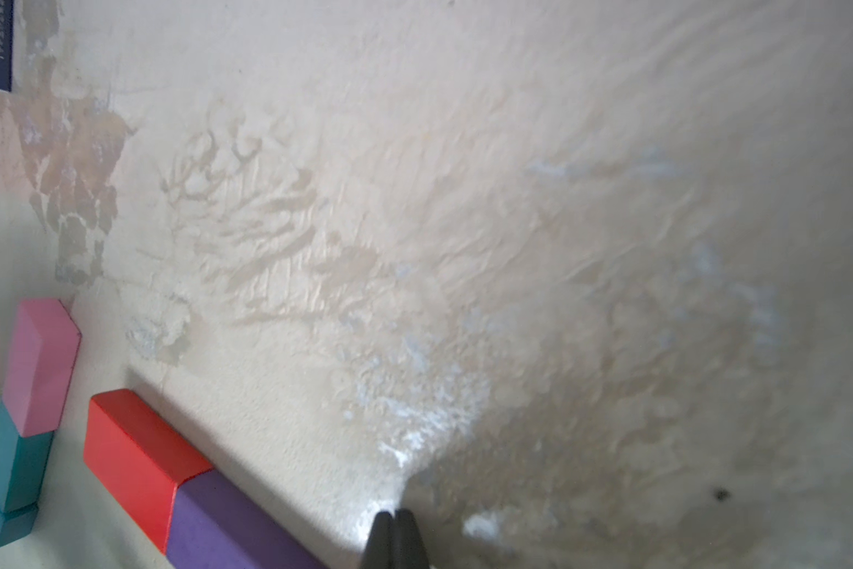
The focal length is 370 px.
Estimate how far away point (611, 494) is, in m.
0.075
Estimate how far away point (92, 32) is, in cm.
15.6
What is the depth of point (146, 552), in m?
0.165
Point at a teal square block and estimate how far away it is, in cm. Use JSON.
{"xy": [18, 455], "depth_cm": 19.4}
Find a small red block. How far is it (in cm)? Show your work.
Location: (139, 455)
Edges: (111, 494), (172, 428)
Apparent size = √((172 - 111)² + (494 - 428)²) = 90 px
Real size ≈ 3.4 cm
Distance from the camera = focal length · real size / apparent size = 370 · 3.4 / 90 = 14.0 cm
